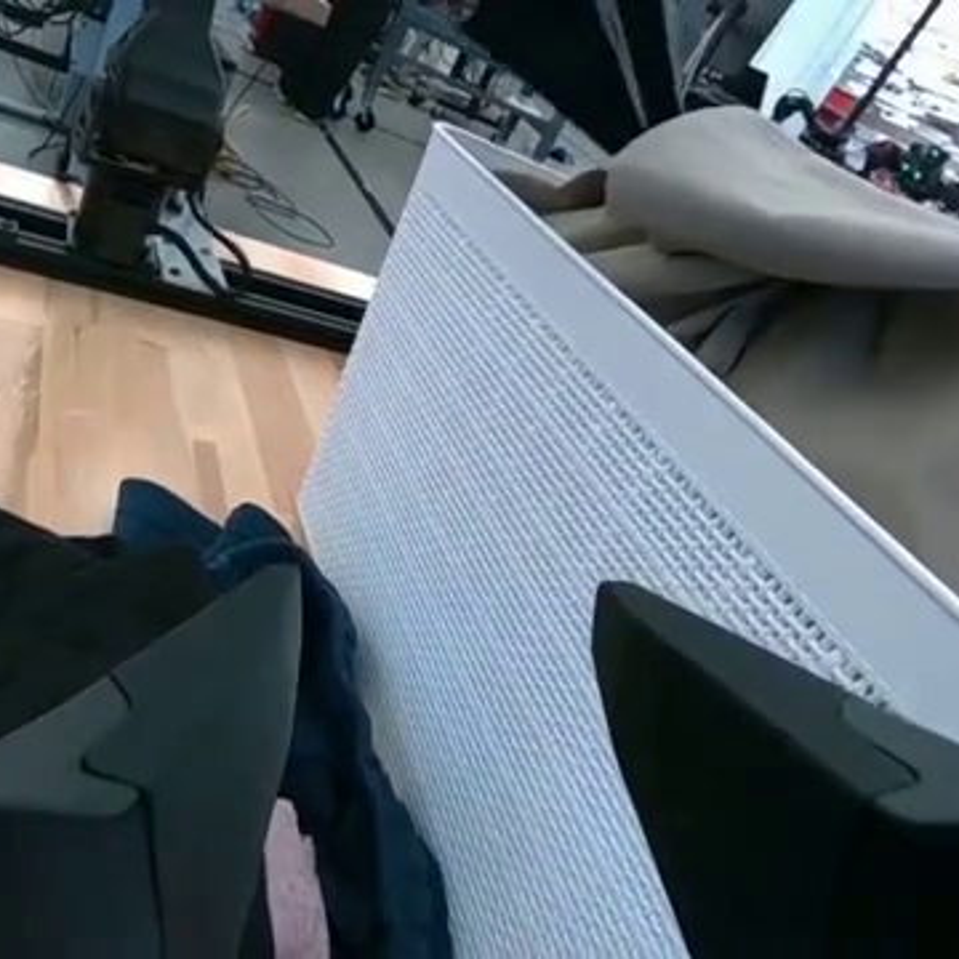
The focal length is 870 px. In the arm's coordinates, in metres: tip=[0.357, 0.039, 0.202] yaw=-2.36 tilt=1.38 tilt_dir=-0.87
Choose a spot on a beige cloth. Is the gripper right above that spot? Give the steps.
Beige cloth: pixel (957, 360)
Spot straight below the gripper: below the image
Offset right in the image ≈ 0.163 m
Offset up in the image ≈ 0.148 m
Image right, in the arm's axes = (cos(yaw), sin(yaw)) = (cos(-2.36), sin(-2.36)) = (-0.710, -0.704)
Image up, in the arm's axes = (-sin(yaw), cos(yaw)) = (0.704, -0.710)
Move = offset right * image right + offset up * image up = 0.163 * (-0.710, -0.704) + 0.148 * (0.704, -0.710) = (-0.012, -0.220) m
Target = tip + move = (0.357, 0.039) + (-0.012, -0.220) = (0.345, -0.181) m
Length of the move = sqrt((-0.012)^2 + (-0.220)^2) = 0.220 m
Lined up (within 0.02 m)? 0.220 >= 0.02, so no
